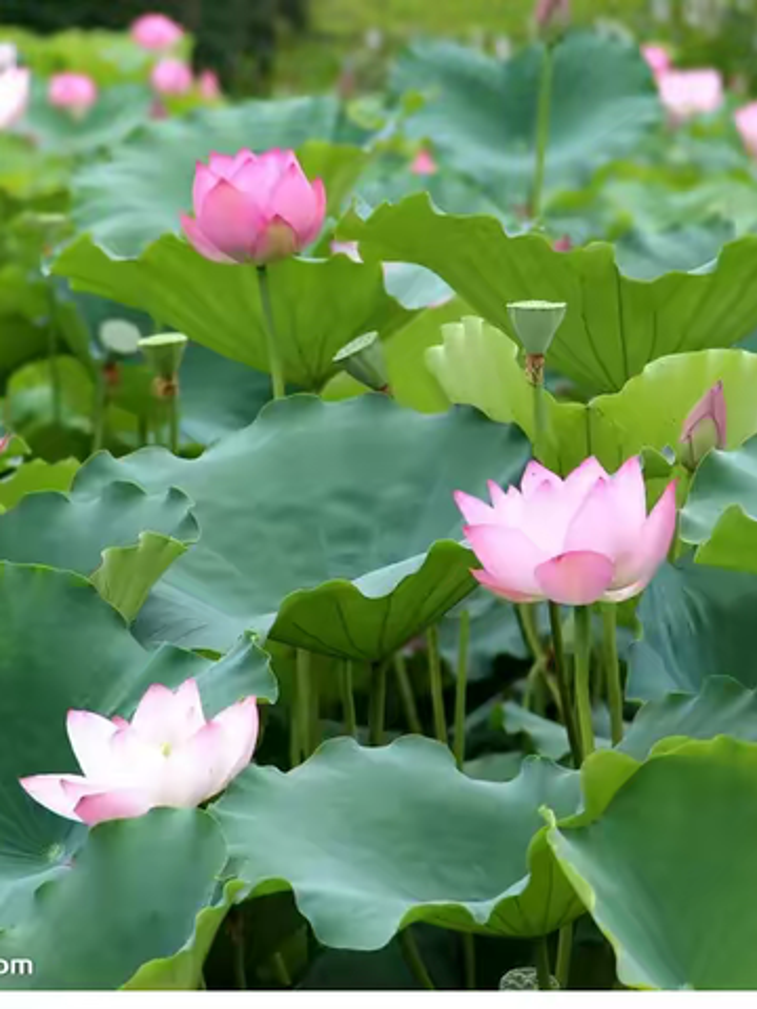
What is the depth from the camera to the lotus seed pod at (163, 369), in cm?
398.9
